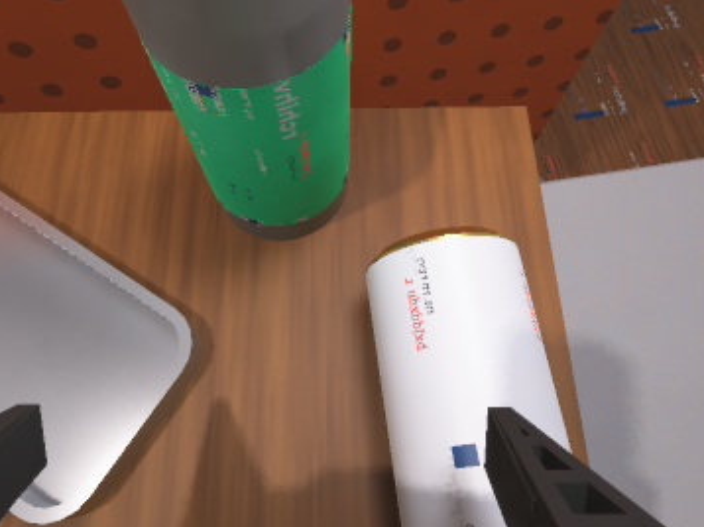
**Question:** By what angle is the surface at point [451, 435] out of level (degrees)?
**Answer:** 27 deg.

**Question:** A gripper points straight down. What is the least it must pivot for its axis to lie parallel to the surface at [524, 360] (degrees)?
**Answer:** 60 deg.

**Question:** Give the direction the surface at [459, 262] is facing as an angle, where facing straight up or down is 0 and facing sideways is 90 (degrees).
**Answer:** 1 deg.

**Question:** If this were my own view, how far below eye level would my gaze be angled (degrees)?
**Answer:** 70 deg.

